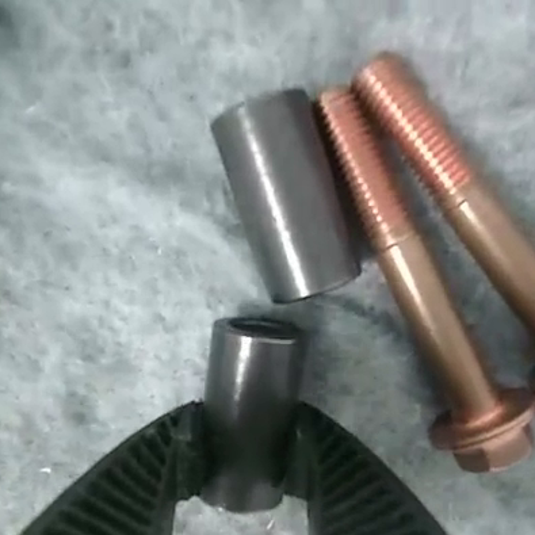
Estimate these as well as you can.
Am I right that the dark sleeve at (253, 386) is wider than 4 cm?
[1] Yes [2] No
2
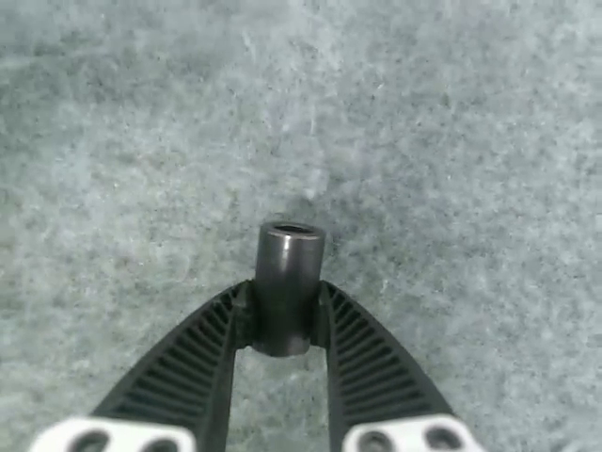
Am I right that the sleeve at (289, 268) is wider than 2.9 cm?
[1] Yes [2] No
2
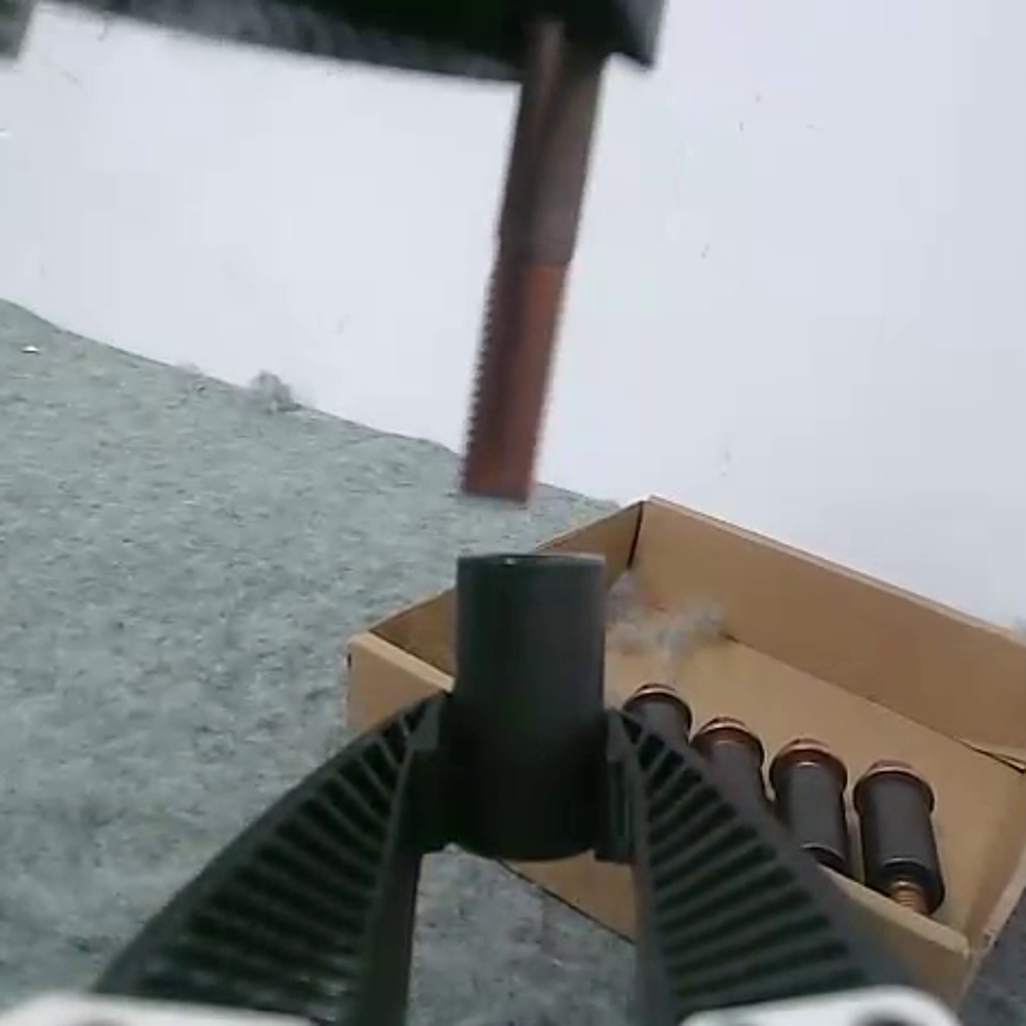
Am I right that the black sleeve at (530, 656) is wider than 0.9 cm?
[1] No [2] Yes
2
